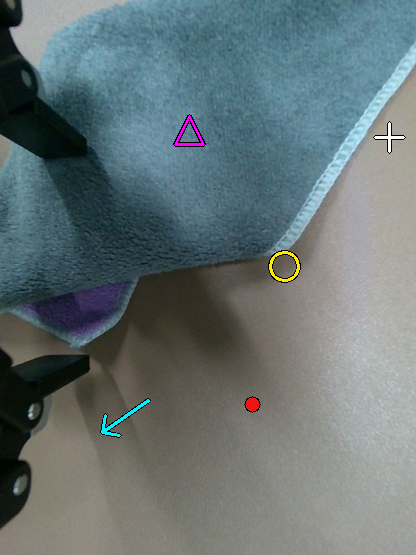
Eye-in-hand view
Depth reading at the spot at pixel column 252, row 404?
12.8 centimeters, roughly.
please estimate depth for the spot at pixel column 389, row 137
Somewhere near 13.0 centimeters.
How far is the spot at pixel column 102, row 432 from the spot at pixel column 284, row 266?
Approximately 10.5 centimeters.
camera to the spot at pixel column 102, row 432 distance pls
Looks like 14.4 centimeters.
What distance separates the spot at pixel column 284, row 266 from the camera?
It's 13.3 centimeters away.
